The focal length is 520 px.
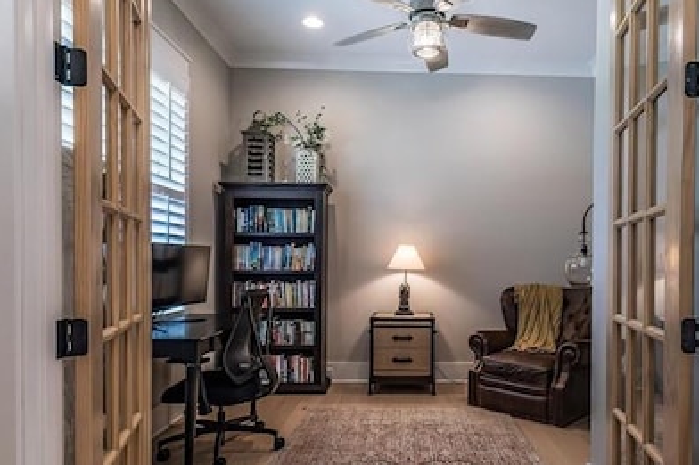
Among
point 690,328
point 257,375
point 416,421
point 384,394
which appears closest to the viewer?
point 690,328

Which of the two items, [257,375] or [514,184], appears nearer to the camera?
[257,375]

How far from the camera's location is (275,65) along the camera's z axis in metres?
4.83

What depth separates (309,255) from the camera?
4.42 m

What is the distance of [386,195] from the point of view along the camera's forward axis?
15.5 ft

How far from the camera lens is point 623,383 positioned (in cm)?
161

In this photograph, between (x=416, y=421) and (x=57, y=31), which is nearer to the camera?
(x=57, y=31)

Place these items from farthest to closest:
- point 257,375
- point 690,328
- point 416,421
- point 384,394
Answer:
point 384,394
point 416,421
point 257,375
point 690,328

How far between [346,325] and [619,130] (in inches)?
132

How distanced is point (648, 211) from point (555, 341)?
2.79 metres

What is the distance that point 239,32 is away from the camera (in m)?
4.33

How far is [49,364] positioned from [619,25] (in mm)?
1991

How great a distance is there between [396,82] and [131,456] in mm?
3890

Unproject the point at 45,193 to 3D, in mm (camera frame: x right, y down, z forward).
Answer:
(-650, -81, 1214)

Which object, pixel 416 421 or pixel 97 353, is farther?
pixel 416 421

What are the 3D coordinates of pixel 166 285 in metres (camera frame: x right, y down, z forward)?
(-1.00, 0.31, 3.01)

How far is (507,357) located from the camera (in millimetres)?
3748

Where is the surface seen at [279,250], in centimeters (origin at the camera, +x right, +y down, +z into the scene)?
(-57, 16, 444)

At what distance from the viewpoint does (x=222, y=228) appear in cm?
444

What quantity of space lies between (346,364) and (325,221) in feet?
4.35

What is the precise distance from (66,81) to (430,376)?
11.9 feet

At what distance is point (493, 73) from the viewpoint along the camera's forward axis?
471cm

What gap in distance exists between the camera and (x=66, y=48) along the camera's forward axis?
1.28 metres
